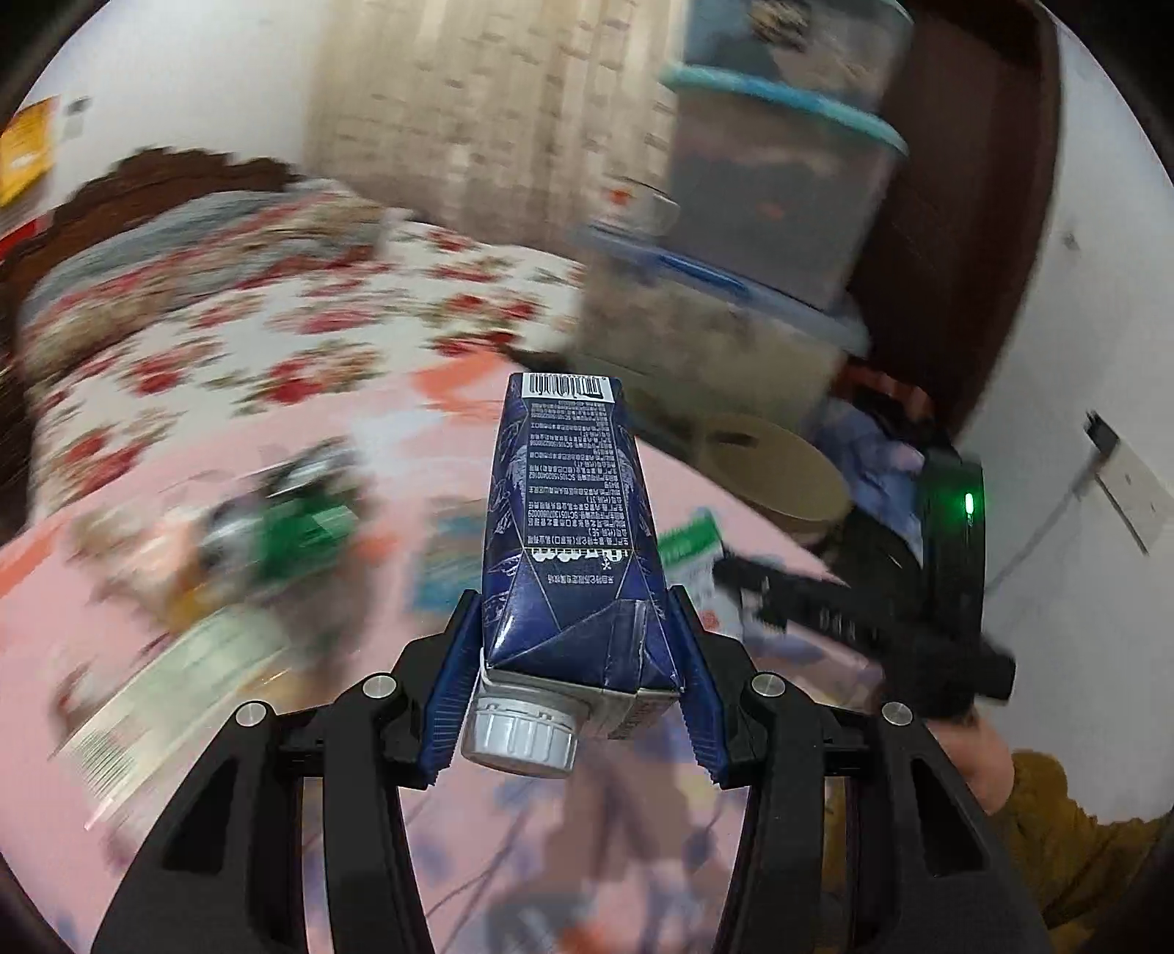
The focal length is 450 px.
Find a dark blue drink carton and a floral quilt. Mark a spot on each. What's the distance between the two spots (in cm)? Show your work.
Dark blue drink carton: pixel (577, 660), depth ~ 8.8 cm
Floral quilt: pixel (312, 336), depth ~ 74.5 cm
Gap in the image plane ~ 62.5 cm
Depth gap = 74.5 - 8.8 = 65.7 cm
Distance = sqrt(gap in the image plane**2 + depth gap**2) = sqrt(62.5**2 + 65.7**2) = 90.7 cm
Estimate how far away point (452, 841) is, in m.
0.165
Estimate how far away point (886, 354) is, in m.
1.110
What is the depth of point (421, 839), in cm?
16.2
